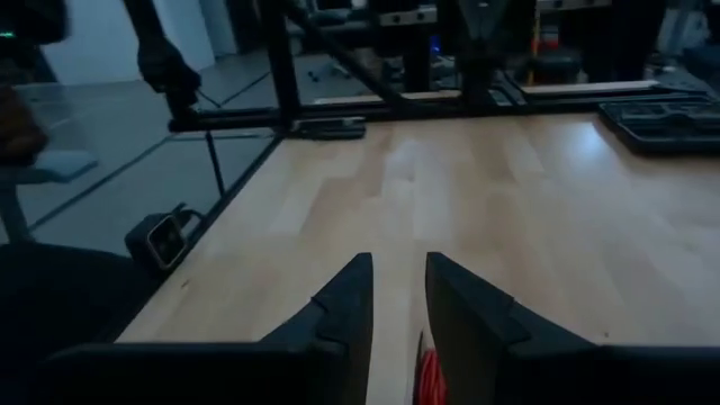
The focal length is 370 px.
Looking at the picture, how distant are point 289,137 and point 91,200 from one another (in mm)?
2151

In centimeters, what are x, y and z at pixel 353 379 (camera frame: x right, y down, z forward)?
(-0.2, 3.4, 7.0)

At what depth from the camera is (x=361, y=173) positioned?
527mm

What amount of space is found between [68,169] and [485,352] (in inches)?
32.56

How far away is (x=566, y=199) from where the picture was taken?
0.42 metres

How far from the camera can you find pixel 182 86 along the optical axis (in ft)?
2.42

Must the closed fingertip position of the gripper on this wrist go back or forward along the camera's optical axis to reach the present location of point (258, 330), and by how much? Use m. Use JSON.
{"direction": "forward", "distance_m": 0.193}

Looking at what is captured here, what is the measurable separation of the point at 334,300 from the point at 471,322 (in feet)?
0.09

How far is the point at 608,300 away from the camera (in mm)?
295

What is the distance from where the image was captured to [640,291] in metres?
0.30

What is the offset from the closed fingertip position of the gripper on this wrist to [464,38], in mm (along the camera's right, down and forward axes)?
(62, -138, 152)

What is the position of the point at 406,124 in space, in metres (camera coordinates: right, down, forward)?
(0.081, -0.150, 0.682)

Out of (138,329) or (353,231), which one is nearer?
(138,329)

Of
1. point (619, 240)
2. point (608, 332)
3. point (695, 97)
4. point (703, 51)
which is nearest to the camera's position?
point (608, 332)

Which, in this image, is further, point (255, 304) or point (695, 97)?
point (695, 97)

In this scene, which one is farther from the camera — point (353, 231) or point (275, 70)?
point (275, 70)

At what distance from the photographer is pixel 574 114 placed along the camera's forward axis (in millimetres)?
649

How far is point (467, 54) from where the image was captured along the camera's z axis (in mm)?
256

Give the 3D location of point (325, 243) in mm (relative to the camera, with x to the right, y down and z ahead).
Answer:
(-41, 42, 396)

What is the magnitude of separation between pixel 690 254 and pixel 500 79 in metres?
0.49

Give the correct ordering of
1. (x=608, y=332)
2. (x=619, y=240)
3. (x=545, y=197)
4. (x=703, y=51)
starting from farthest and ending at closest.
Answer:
(x=703, y=51), (x=545, y=197), (x=619, y=240), (x=608, y=332)

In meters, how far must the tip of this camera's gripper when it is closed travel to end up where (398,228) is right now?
0.30

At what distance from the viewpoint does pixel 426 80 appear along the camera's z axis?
3.439 ft

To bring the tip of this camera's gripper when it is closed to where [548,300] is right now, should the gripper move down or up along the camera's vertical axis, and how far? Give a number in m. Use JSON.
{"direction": "down", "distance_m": 0.061}

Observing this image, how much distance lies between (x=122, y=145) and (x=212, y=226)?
3.18 metres

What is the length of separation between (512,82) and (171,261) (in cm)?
66.0

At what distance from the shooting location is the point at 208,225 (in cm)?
44.6
